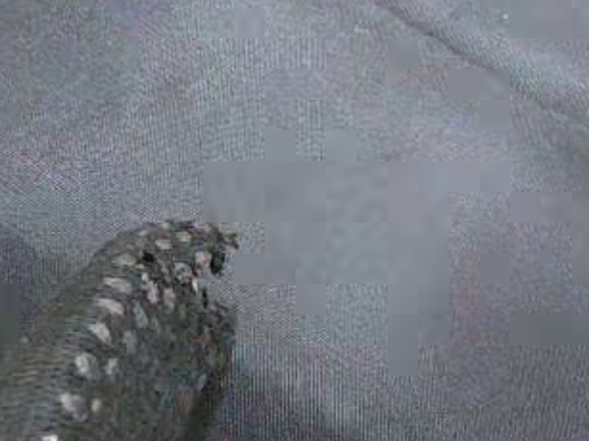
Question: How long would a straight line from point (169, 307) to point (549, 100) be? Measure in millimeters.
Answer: Roughly 96 mm.

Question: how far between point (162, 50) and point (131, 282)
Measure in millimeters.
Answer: Roughly 72 mm.

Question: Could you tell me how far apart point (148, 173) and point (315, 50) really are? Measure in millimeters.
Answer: Roughly 40 mm.

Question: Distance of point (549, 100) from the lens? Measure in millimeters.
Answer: Roughly 150 mm.

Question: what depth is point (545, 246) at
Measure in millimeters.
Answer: Roughly 136 mm.

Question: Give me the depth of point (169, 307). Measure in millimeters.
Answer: Roughly 88 mm.

